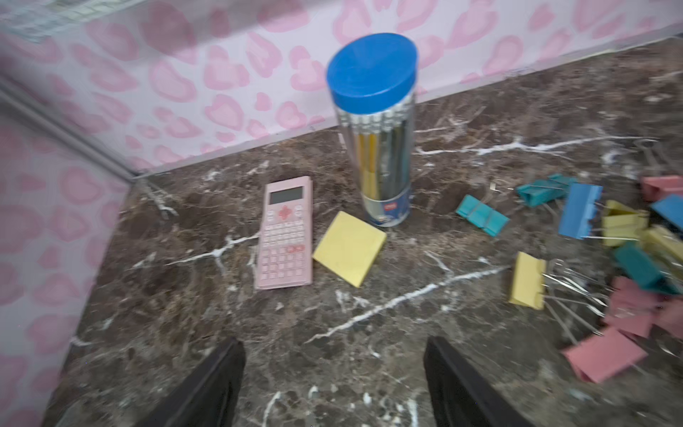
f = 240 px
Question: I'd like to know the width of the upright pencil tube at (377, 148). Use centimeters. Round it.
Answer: Roughly 6 centimeters

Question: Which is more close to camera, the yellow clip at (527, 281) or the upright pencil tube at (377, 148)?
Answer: The upright pencil tube

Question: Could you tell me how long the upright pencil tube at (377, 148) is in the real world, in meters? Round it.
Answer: Roughly 0.17 meters

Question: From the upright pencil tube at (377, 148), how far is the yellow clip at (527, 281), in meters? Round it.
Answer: Roughly 0.21 meters

